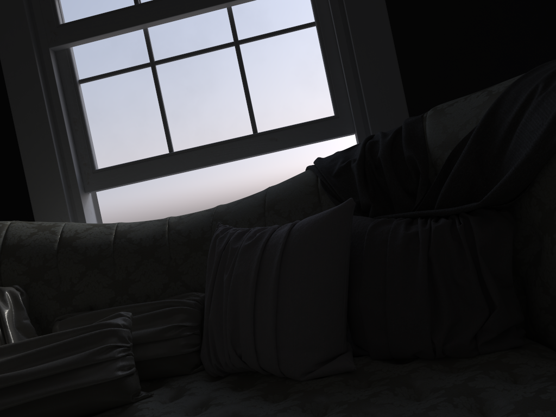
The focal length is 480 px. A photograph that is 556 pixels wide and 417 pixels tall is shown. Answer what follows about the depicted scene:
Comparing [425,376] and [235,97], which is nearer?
[425,376]

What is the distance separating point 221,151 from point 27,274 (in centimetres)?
101

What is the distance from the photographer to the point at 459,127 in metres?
1.41

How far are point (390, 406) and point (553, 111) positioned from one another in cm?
76

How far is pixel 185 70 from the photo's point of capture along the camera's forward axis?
7.75 feet

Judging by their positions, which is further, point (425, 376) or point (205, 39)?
point (205, 39)

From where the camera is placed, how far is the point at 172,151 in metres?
2.37

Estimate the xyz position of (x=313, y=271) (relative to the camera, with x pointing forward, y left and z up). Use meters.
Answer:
(1.28, -0.09, -0.14)

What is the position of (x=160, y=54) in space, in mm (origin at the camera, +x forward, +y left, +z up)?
(2373, 579, 806)

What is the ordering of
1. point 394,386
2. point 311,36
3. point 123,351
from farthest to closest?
point 311,36
point 123,351
point 394,386

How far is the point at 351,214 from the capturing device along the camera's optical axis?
1.34m

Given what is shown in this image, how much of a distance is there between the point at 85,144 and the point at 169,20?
73cm

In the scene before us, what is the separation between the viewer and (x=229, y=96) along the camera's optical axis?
235 centimetres

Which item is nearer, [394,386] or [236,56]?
[394,386]

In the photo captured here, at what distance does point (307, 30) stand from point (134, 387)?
69.3 inches

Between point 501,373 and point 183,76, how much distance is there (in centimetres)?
193

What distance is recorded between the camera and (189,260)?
5.61 ft

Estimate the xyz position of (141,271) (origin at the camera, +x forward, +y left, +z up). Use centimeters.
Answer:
(172, 49, -19)

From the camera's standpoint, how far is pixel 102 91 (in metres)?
2.40

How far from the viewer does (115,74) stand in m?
2.39

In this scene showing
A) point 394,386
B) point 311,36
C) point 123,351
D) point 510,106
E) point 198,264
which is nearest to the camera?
point 394,386

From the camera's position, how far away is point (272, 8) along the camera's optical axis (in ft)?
7.59

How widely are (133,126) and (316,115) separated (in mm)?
906
